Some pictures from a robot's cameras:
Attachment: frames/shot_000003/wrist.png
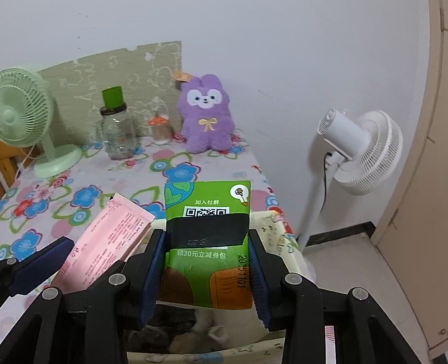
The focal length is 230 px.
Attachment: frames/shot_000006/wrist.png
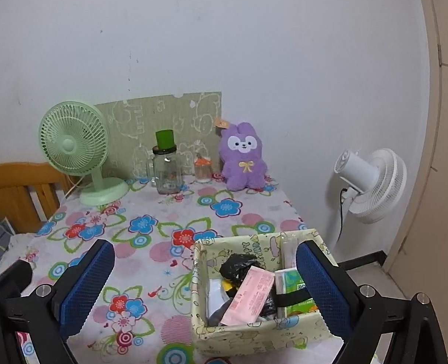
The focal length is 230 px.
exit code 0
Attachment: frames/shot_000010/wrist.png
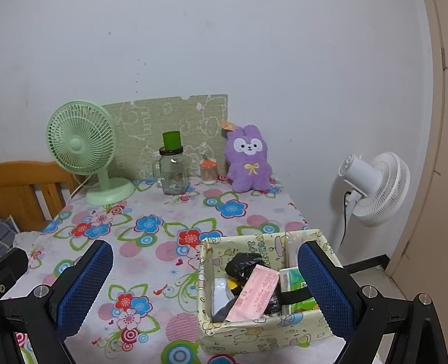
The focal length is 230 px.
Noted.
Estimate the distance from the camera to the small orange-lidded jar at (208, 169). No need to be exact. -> 717 mm, roughly.
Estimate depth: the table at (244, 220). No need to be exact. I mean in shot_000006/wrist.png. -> It's 544 mm away.
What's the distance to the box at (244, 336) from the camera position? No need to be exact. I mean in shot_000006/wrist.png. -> Depth: 207 mm.
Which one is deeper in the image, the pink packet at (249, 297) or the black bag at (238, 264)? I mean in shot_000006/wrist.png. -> It's the black bag.
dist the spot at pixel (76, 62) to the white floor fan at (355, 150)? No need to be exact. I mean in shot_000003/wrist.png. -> Looks like 869 mm.
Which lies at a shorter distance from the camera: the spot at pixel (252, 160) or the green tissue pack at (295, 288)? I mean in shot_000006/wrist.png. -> The green tissue pack at (295, 288) is in front.
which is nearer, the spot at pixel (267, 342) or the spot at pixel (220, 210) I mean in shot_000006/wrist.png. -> It's the spot at pixel (267, 342).
